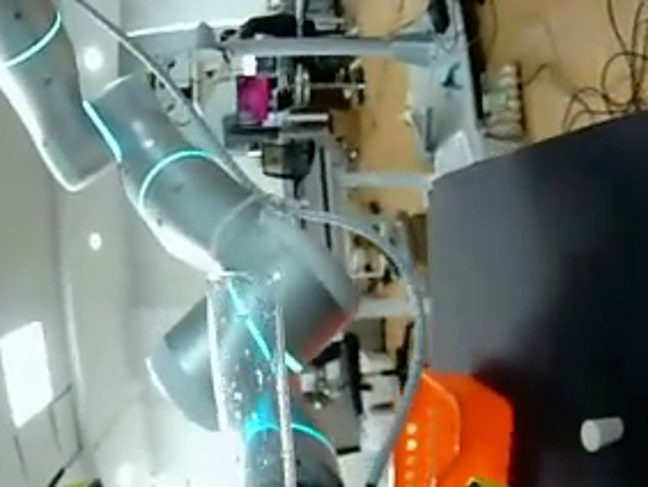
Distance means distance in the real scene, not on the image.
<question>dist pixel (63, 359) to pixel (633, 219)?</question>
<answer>About 3.91 m</answer>
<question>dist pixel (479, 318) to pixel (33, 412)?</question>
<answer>About 3.16 m</answer>
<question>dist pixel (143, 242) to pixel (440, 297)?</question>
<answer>About 4.91 m</answer>
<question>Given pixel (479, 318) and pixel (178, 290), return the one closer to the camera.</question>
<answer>Pixel (479, 318)</answer>
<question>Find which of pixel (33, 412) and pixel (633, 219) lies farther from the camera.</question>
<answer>Pixel (33, 412)</answer>
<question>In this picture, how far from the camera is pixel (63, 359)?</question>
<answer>About 3.36 m</answer>
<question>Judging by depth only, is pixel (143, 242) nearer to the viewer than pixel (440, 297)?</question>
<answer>No</answer>
